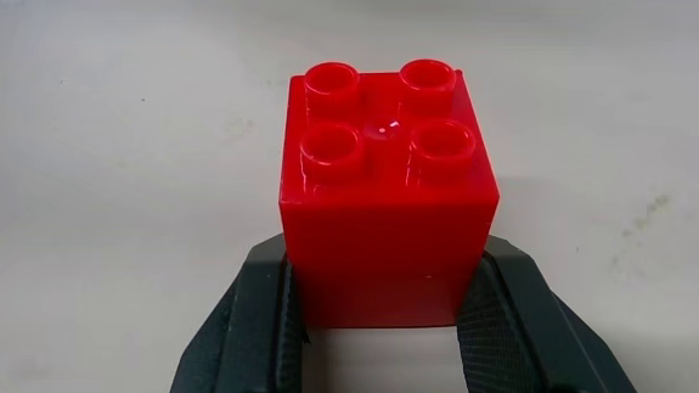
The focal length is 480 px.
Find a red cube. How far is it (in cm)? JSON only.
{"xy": [388, 191], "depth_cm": 6.9}
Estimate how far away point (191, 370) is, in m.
0.063
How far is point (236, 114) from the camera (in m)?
0.137
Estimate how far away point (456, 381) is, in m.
0.092
